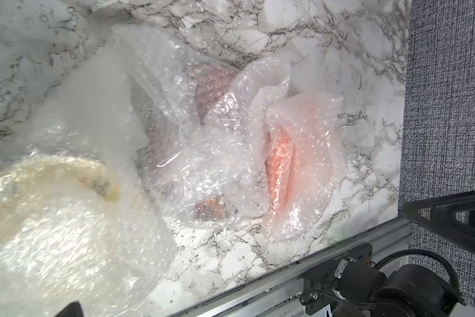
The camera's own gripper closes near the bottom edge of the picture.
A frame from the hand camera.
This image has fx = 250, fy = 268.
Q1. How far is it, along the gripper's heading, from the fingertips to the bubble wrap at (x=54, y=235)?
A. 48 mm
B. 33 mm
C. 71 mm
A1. C. 71 mm

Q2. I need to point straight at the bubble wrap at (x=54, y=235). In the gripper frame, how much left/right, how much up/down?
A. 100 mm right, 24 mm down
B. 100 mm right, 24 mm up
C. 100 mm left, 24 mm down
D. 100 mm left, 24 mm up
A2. C. 100 mm left, 24 mm down

